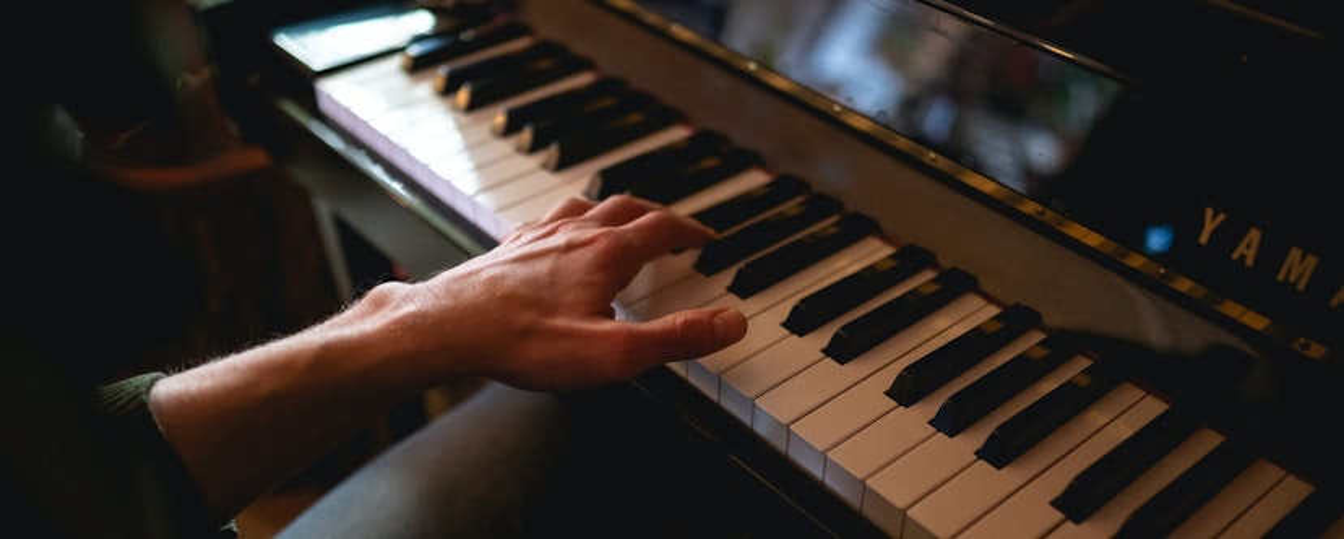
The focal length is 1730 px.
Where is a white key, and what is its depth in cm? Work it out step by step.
Location: (848, 372)
Endpoints: (752, 427), (982, 297)
Apparent span = √((982 - 752)² + (427 - 297)²) = 264 px
Actual span ≈ 12.3 cm
Distance from the camera = focal length · actual span / apparent span = 1730 · 12.3 / 264 = 80.6 cm
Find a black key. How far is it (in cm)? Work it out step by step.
Location: (856, 289)
Endpoints: (784, 327), (930, 252)
Apparent span = √((930 - 784)² + (327 - 252)²) = 164 px
Actual span ≈ 8.2 cm
Distance from the camera = focal length · actual span / apparent span = 1730 · 8.2 / 164 = 86.5 cm
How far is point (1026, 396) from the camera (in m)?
0.805
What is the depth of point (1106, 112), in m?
0.803
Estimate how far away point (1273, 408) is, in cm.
77.6
